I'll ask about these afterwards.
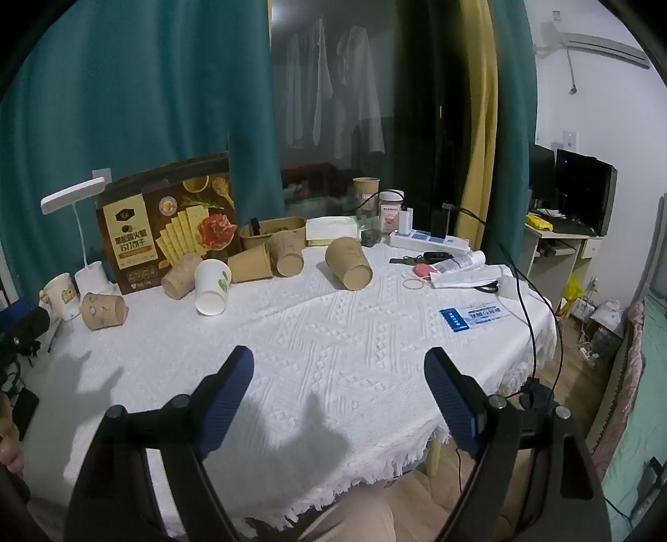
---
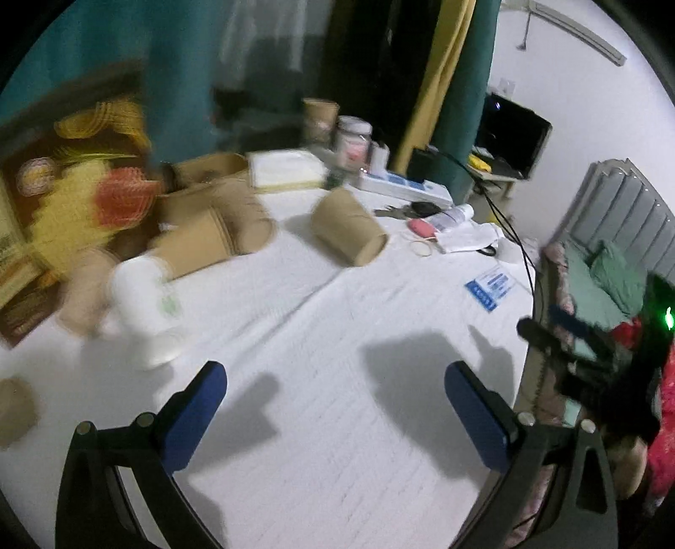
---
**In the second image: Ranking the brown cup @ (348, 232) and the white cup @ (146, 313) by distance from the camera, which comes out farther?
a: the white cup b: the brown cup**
b: the brown cup

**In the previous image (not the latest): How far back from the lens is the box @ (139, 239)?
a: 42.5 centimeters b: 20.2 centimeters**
a: 42.5 centimeters

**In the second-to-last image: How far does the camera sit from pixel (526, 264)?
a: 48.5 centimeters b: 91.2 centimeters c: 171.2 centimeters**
b: 91.2 centimeters

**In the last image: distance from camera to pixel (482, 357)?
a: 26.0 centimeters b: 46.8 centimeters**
a: 26.0 centimeters

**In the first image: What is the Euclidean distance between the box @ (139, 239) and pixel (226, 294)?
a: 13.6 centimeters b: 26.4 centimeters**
b: 26.4 centimeters

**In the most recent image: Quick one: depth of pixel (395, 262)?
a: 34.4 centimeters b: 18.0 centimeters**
a: 34.4 centimeters

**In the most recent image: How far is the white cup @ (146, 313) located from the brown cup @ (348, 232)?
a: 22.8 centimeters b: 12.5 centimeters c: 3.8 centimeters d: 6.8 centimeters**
a: 22.8 centimeters

